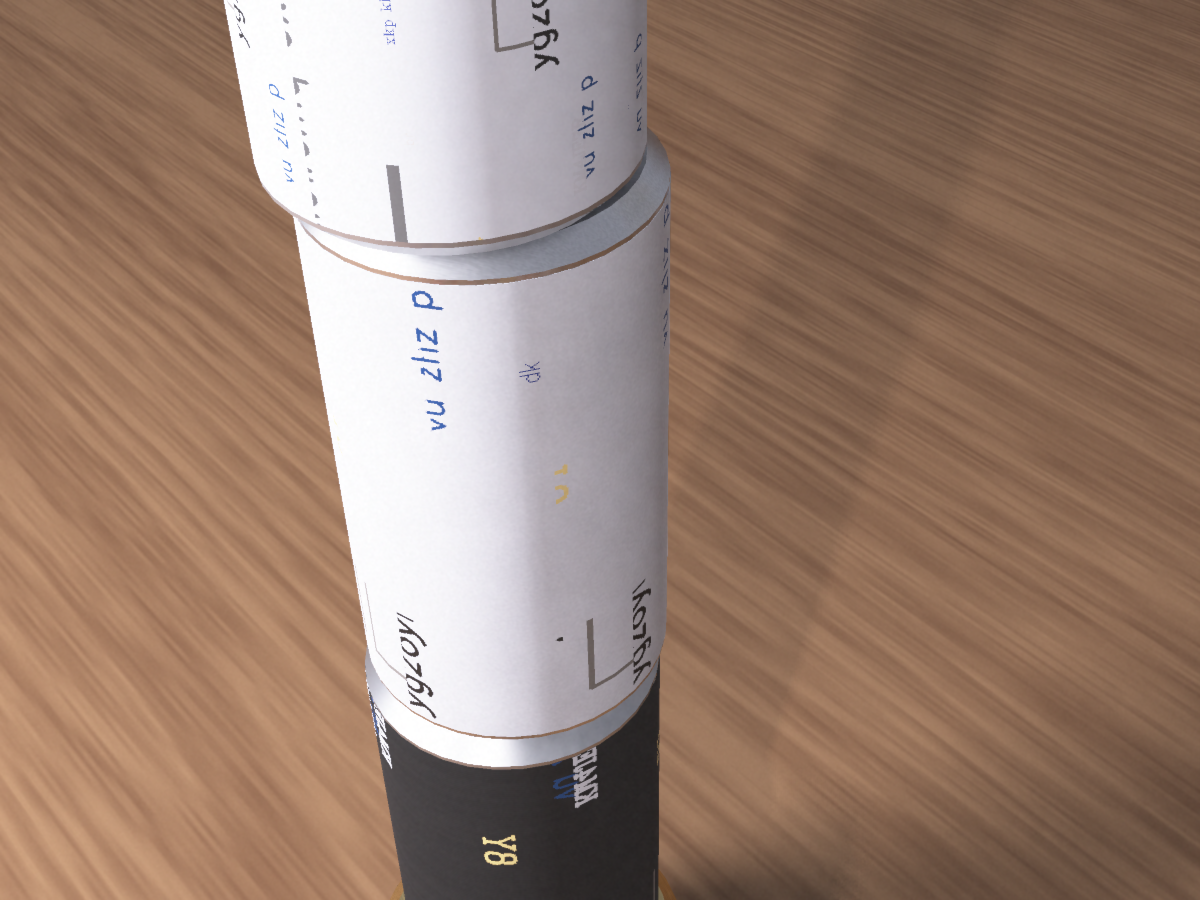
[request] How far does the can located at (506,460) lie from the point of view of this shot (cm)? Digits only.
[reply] 27
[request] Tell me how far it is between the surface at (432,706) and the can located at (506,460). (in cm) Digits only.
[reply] 7
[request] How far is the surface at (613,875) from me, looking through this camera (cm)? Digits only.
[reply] 37
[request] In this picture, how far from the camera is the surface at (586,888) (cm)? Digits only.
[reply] 36
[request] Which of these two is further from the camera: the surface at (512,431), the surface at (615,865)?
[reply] surface at (615,865)
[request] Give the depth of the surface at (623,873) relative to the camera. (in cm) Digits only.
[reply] 37
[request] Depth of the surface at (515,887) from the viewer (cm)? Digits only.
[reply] 36
